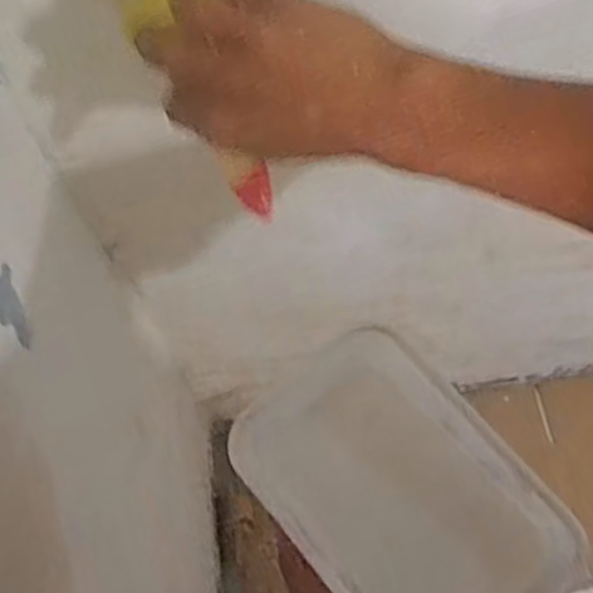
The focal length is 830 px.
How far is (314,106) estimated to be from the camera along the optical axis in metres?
0.374

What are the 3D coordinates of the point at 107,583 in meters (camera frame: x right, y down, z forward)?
(-0.155, 0.230, 0.706)

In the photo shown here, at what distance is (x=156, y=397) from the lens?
1048mm

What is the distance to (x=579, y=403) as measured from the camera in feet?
4.794

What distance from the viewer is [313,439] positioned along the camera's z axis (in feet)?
1.612

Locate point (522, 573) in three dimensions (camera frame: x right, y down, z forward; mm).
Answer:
(116, 140, 453)

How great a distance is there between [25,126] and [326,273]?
1.441 ft

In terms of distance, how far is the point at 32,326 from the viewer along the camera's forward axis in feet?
1.846

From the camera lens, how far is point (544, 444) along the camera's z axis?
4.696 feet

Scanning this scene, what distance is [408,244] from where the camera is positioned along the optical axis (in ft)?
3.158

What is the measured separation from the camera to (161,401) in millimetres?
1065

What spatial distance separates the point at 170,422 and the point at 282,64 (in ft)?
2.592

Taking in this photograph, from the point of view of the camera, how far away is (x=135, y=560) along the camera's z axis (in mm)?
805

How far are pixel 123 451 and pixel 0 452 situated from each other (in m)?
0.305

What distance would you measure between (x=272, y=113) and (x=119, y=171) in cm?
38.1

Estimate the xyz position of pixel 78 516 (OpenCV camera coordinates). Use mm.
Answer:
(-165, 163, 648)
